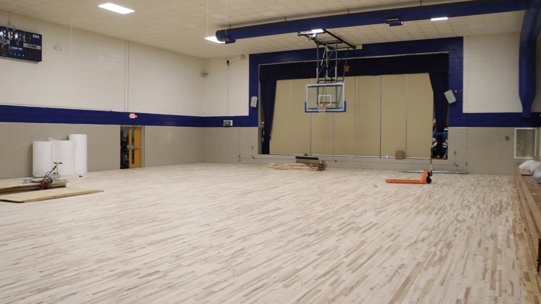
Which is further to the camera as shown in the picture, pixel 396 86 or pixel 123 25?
pixel 396 86

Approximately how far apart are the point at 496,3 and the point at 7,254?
1000 centimetres

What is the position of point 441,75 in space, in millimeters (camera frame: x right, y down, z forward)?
(5574, -2495, 13781)

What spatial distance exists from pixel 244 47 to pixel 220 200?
9.01m

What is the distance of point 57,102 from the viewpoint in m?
11.9

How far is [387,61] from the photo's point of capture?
1440 centimetres

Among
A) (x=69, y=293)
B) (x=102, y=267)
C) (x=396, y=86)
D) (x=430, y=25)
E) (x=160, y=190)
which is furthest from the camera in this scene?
(x=396, y=86)

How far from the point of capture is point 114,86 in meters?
13.5

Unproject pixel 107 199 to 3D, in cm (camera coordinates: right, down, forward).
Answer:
(-289, 84, 752)

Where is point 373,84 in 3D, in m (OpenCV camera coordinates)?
(3.60, -2.36, 14.88)

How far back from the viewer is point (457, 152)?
13.3 meters

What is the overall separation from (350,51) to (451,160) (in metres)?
4.95

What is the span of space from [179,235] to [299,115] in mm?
11785

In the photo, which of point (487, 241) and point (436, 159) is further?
point (436, 159)

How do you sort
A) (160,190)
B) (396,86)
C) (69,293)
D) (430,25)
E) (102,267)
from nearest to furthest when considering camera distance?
(69,293)
(102,267)
(160,190)
(430,25)
(396,86)

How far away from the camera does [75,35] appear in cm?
1227

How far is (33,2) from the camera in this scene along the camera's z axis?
390 inches

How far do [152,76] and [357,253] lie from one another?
40.7ft

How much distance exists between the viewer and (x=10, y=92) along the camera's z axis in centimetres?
1077

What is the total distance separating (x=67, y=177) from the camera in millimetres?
11227

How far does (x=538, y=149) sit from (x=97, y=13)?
12614 mm

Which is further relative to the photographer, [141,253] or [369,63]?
[369,63]

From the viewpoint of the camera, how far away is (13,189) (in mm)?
8156
